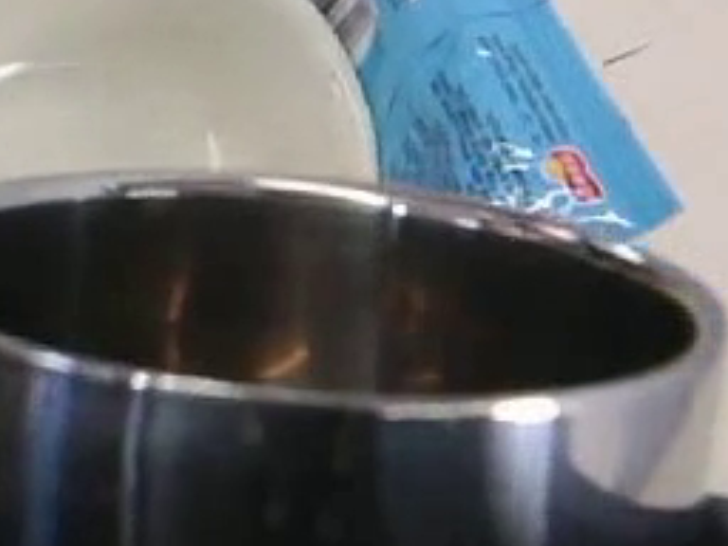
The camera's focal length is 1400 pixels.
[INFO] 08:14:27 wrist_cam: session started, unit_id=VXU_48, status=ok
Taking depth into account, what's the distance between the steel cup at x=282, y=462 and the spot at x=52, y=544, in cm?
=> 1.6
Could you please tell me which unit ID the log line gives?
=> The unit ID is VXU_48
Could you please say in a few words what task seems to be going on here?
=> Possibly preparing food, but it's unclear
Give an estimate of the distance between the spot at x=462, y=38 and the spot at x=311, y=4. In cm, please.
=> 4.3
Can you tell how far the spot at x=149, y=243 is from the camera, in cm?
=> 14.6
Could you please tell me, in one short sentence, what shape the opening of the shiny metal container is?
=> The opening is round, and it looks like an oval from this angle.
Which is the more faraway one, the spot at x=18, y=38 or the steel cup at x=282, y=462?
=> spot at x=18, y=38
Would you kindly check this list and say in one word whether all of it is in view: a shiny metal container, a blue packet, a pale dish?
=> Yes
